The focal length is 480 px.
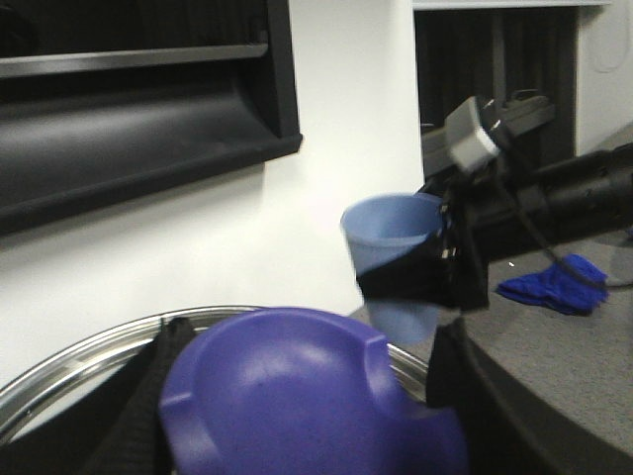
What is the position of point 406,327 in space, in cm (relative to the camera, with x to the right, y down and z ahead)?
(7.0, 8.7, 38.1)

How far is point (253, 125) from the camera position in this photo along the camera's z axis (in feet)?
1.843

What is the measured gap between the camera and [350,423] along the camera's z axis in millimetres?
91

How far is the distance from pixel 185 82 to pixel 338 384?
1.574 ft

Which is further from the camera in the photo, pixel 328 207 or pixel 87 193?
pixel 328 207

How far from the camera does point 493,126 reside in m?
0.296

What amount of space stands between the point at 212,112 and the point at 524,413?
50.5 centimetres

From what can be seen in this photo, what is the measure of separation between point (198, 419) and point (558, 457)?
53mm

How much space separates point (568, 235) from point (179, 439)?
319mm

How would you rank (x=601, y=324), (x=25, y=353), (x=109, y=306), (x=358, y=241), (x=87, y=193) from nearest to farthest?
(x=358, y=241)
(x=87, y=193)
(x=25, y=353)
(x=109, y=306)
(x=601, y=324)

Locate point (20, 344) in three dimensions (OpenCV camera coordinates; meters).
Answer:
(-0.277, 0.121, 0.456)

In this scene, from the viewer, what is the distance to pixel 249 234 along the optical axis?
63.8 centimetres

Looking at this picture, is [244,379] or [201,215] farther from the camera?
[201,215]

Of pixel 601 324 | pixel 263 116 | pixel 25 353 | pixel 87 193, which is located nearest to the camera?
pixel 87 193

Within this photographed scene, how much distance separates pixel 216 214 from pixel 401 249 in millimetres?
306

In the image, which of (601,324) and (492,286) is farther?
(492,286)

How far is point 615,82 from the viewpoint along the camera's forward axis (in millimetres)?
2098

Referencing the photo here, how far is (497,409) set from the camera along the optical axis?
0.076 meters

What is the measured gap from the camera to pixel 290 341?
10.2 cm

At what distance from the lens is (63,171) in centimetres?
41.8

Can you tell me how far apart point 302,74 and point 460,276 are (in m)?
0.423

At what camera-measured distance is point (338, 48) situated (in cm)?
71.4

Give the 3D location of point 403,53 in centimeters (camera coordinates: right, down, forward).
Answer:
(14.6, -27.5, 83.0)
